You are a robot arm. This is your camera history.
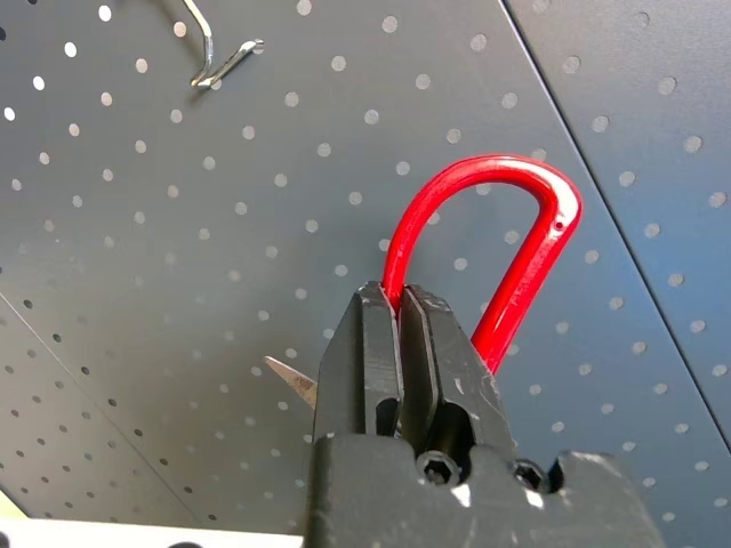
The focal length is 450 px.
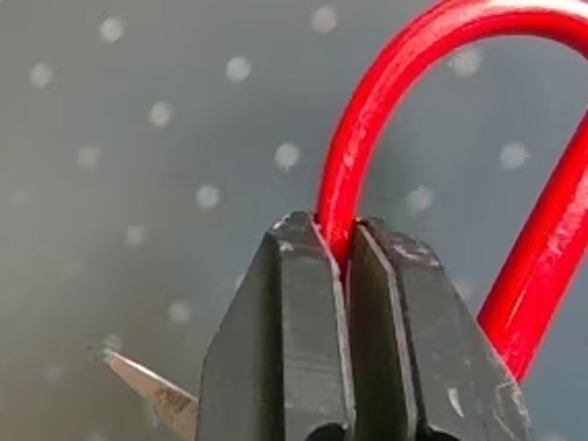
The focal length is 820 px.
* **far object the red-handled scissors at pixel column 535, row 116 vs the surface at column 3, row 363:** the surface at column 3, row 363
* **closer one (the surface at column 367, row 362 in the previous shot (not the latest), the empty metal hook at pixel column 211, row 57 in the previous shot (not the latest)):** the surface at column 367, row 362 in the previous shot (not the latest)
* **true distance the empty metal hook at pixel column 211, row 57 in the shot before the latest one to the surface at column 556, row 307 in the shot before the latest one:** 0.181 m
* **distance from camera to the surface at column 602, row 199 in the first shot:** 0.174 m
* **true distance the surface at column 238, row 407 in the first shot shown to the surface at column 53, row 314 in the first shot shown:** 0.122 m
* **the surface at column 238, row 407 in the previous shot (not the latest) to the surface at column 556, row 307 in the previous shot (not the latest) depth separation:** 0.062 m
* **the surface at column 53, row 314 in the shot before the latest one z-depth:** 0.261 m
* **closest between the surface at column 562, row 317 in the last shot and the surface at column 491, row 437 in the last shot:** the surface at column 491, row 437 in the last shot
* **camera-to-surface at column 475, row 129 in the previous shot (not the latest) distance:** 0.174 m
